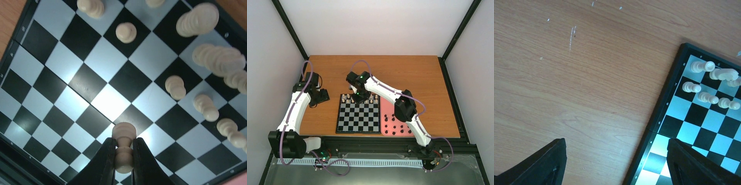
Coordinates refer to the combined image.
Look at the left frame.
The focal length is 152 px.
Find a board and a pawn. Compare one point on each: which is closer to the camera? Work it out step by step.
Board: pixel (108, 103), depth ≈ 15.9 cm
Pawn: pixel (124, 135), depth ≈ 8.9 cm
Compare the depths: 8.9 < 15.9
Closer: pawn
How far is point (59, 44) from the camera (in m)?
0.148
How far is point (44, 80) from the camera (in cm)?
16.4
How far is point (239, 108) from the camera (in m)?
0.137
